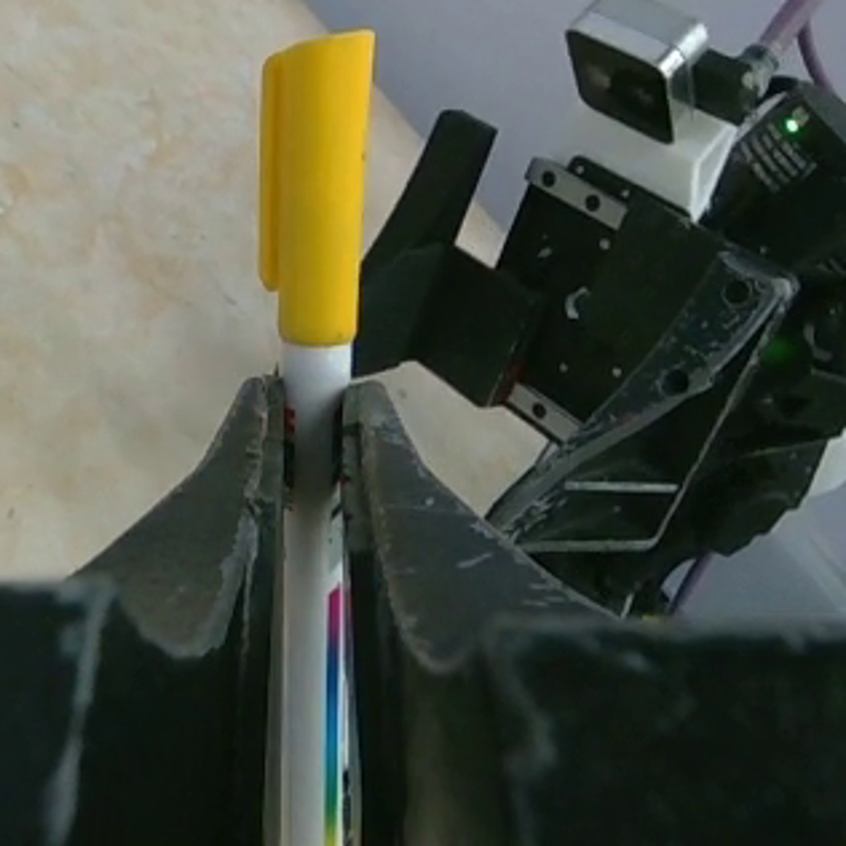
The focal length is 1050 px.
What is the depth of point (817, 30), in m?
0.737
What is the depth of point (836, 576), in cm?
81.7
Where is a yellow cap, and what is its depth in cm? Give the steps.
Location: (314, 135)
Edges: (306, 344), (319, 39)
Span in pixels = √((319 − 306)² + (344 − 39)²) = 305 px
Physical span ≈ 3.8 cm
Distance = focal length × physical span ÷ span in pixels = 1050 × 3.8 ÷ 305 = 13.1 cm
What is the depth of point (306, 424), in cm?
12.2
